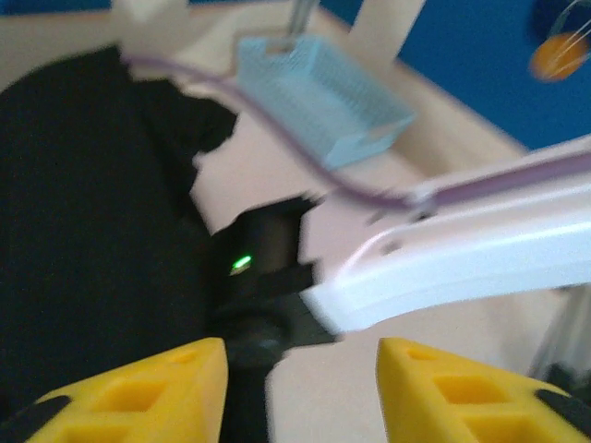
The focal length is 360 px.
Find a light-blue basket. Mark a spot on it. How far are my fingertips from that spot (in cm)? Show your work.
Where the fingertips would meet: pixel (302, 356), depth ≈ 9.4 cm
Light-blue basket: pixel (345, 117), depth ≈ 73.7 cm
Forward = object depth - fingertip depth = 73.7 - 9.4 = 64.3 cm
Right of the fingertips ≈ 10.0 cm
Down from the fingertips ≈ -24.5 cm
Straight-line distance = √(forward² + right² + down²) = √(64.3² + 10.0² + (-24.5)²) = 69.5 cm
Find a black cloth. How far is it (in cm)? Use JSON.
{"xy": [105, 239], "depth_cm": 18.6}
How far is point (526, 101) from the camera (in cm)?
57.1
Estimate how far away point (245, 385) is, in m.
0.341
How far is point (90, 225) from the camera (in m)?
0.185
